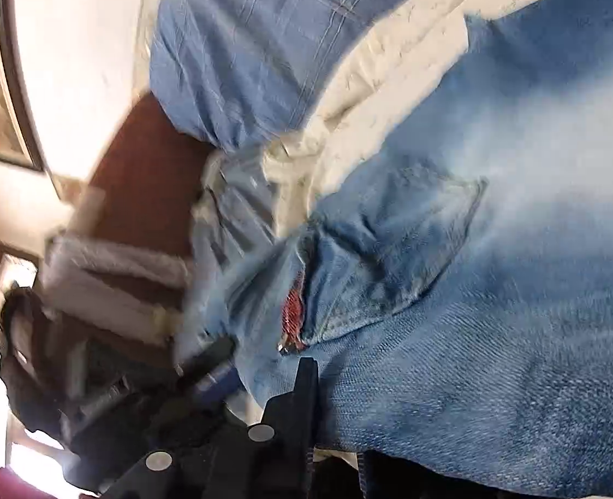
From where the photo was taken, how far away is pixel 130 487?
5.9cm

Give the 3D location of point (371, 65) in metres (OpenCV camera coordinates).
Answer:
(0.077, -0.231, 0.372)

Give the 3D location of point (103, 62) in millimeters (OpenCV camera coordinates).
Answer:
(-663, -618, 828)

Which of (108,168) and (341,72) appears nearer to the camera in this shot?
(341,72)

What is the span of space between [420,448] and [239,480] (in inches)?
1.92

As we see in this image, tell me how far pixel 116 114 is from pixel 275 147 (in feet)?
2.80

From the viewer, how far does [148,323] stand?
64.4cm

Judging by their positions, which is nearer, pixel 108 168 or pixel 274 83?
pixel 274 83

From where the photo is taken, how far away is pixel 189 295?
2.112 feet

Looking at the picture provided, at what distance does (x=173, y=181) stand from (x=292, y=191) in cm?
38.4

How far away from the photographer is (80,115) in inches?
41.13

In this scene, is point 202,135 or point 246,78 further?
point 202,135

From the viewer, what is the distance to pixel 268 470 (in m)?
0.07

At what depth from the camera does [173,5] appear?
0.49 meters

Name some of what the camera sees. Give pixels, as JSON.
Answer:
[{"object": "back pocket", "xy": [395, 254]}]

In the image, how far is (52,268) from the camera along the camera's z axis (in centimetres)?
59.0

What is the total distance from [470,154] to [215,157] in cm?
69.1

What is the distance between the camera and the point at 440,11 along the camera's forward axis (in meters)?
0.24
